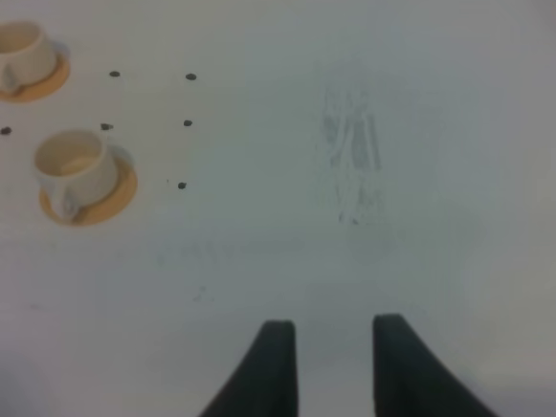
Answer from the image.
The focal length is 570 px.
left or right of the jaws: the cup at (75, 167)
Pretty sure it's left.
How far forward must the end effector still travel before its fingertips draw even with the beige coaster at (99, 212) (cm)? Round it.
Around 31 centimetres to go.
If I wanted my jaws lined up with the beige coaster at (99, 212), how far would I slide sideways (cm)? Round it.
16 centimetres to the left or so.
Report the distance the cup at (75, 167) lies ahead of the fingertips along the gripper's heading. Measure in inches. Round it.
13 inches forward.
